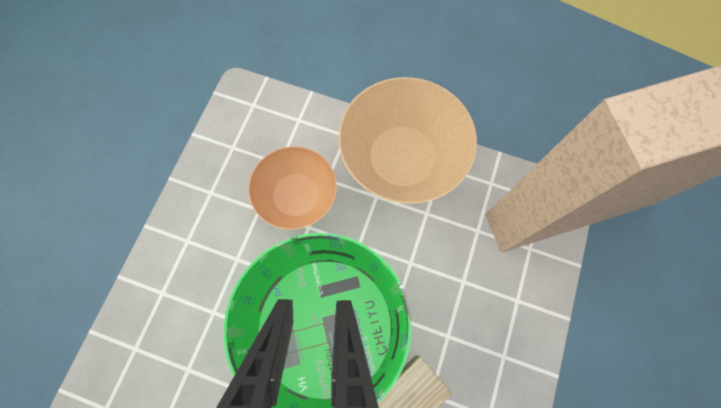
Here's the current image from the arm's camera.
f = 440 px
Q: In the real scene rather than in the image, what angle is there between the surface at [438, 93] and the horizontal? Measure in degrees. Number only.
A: 58
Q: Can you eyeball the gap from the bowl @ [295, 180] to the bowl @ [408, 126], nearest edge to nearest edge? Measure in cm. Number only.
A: 2
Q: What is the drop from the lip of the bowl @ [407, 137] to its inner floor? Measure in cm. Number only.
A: 4
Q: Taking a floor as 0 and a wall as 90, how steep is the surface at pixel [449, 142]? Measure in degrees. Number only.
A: 54
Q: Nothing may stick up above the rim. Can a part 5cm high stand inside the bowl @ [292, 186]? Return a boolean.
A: false
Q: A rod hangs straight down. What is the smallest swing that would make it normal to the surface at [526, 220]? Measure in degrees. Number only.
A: 90
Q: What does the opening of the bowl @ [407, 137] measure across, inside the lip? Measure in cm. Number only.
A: 12
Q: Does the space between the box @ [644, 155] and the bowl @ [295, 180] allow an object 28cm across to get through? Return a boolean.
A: false
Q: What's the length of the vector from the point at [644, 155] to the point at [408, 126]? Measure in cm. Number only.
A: 26
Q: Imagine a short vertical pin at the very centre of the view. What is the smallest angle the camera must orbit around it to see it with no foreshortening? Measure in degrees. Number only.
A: 73
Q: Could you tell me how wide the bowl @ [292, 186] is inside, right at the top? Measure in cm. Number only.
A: 8
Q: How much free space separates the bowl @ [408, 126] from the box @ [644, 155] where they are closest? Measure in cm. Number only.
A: 4
